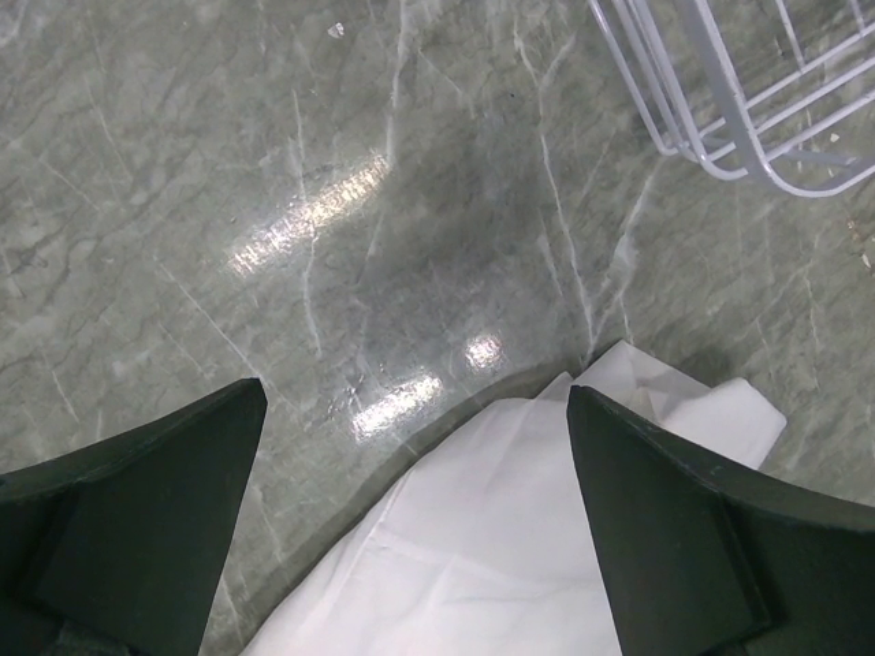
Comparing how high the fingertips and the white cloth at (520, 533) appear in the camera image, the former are higher.
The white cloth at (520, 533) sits 16 cm from the gripper's fingertips.
